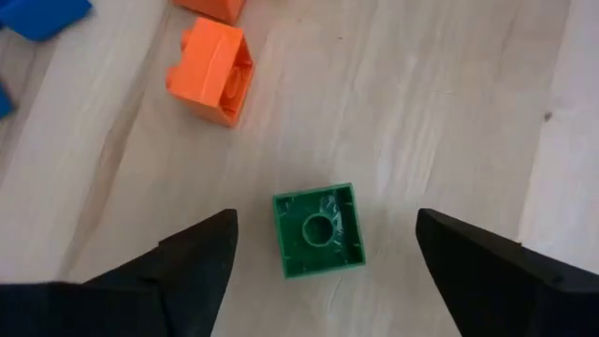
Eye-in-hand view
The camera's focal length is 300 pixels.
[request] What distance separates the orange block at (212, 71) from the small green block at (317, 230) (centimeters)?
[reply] around 7.2 centimeters
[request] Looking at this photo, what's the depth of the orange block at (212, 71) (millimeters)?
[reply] around 112 millimeters
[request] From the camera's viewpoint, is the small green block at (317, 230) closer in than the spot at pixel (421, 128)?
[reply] yes
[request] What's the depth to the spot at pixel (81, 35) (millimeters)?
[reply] around 139 millimeters
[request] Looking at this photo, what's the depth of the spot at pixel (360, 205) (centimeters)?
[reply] around 13.6 centimeters
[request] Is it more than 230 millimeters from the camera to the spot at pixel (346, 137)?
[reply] no
